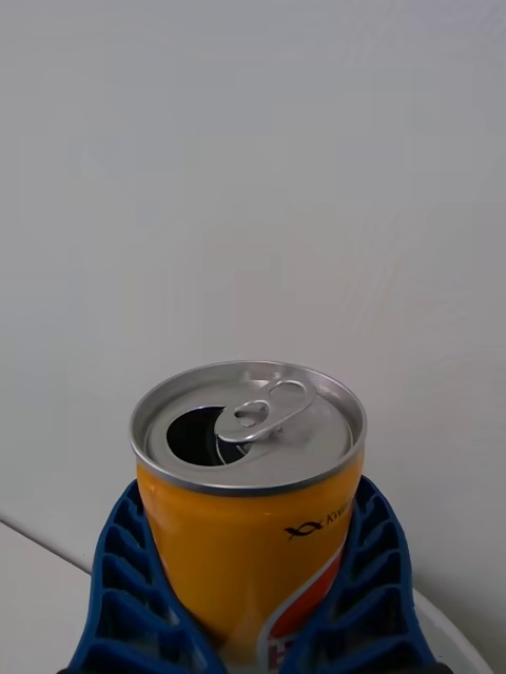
### Estimate the true distance between the spot at (289,254) and the spot at (302,7).
4.8 inches

### Next: the spot at (306,94) or the spot at (116,279), which is closer to the camera?
The spot at (306,94)

### camera to the spot at (39,92) distance pls
11.3 inches

